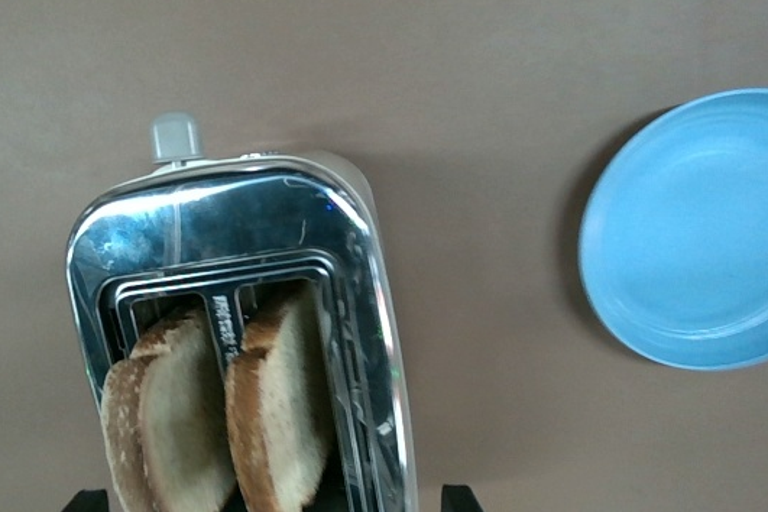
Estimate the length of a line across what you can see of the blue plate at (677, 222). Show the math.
Actual span ≈ 18.8 cm
Edges: (675, 109), (675, 365)
Apparent span = 365 - 109 = 256 px
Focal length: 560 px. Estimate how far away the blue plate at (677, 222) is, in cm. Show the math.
Distance = focal length × actual span / apparent span = 560 × 18.8 / 256 = 41.1 cm
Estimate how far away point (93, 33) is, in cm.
41.1
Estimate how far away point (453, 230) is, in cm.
42.7
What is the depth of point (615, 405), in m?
0.452
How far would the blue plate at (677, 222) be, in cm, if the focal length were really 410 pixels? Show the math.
Distance = focal length × actual span / apparent span = 410 × 18.8 / 256 = 30.1 cm
